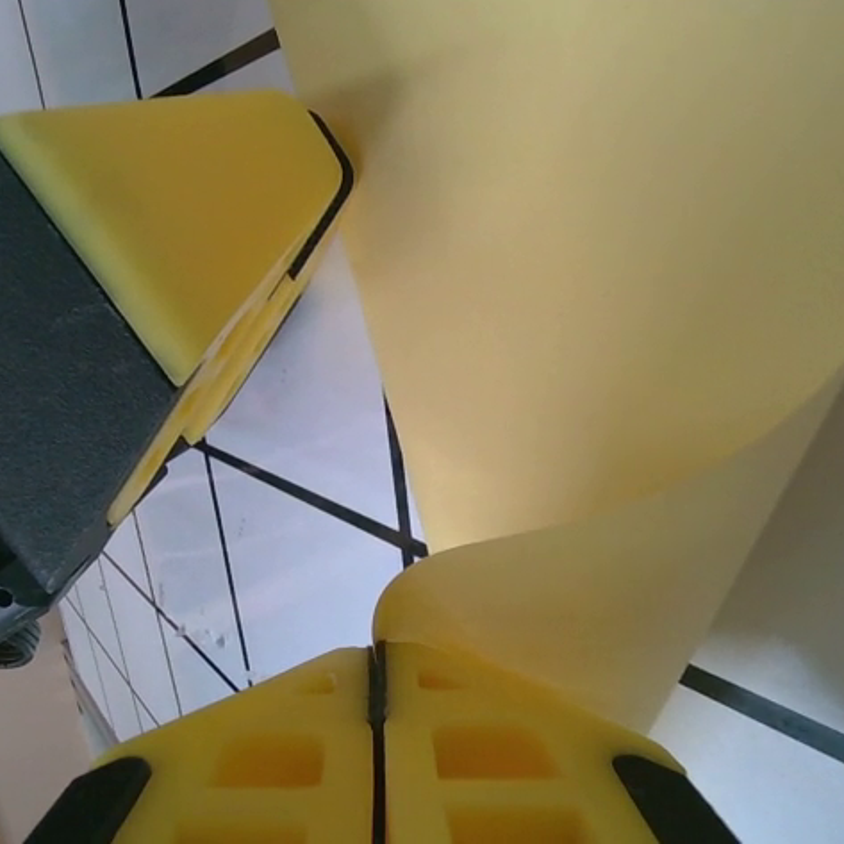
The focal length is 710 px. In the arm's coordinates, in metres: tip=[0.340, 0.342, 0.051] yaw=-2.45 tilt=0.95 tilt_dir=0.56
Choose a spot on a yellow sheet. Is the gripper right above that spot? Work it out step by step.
Yellow sheet: at (639, 215)
Spot straight below the gripper: (433, 655)
Error right in the image ≈ 0.008 m
Error up in the image ≈ 0.058 m
Image right, in the arm's axes = (cos(yaw), sin(yaw)) = (cos(-2.45), sin(-2.45)) = (-0.770, -0.638)
Image up, in the arm's axes = (-sin(yaw), cos(yaw)) = (0.638, -0.770)
Move = error right × image right + error up × image up = 0.008 × (-0.770, -0.638) + 0.058 × (0.638, -0.770) = (0.031, -0.050) m
New position = tip + move = (0.340, 0.342) + (0.031, -0.050) = (0.371, 0.292) m
Length of the move = √(0.031² + (-0.050)²) = 0.059 m
Lined up (within 0.02 m)? 0.059 ≥ 0.02, so no
